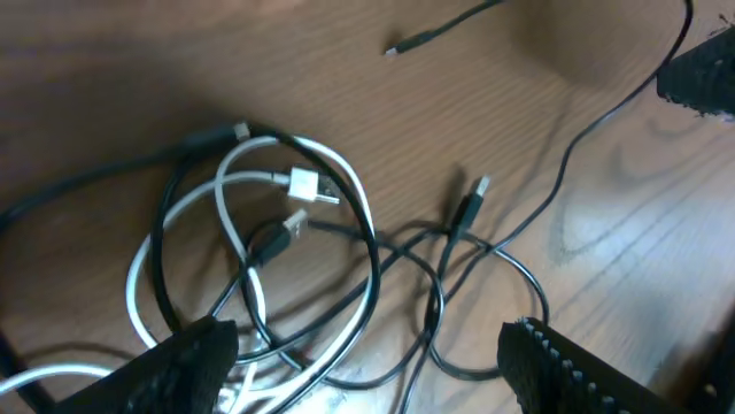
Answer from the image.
Prompt: How far would I have to move to get from the spot at pixel column 29, row 262 to the spot at pixel column 292, row 236 in a straight line? Report lengths in centimeters. Answer in a sentence.
Response: As the crow flies, the spot at pixel column 29, row 262 to the spot at pixel column 292, row 236 is 10.0 cm.

Prompt: The spot at pixel column 70, row 215 is how far from the camera? Report lengths in centimeters. Answer in a sentence.
Response: By my estimate, the spot at pixel column 70, row 215 is 14.7 cm from the camera.

Prompt: How far does the camera sit from the spot at pixel column 117, row 75? Report lengths in centimeters. Answer in a sentence.
Response: The camera is separated from the spot at pixel column 117, row 75 by 15.9 cm.

Prompt: What's the camera's distance to the spot at pixel column 206, row 68? Report lengths in centimeters. Answer in a sentence.
Response: The spot at pixel column 206, row 68 is at a depth of 17.5 cm.

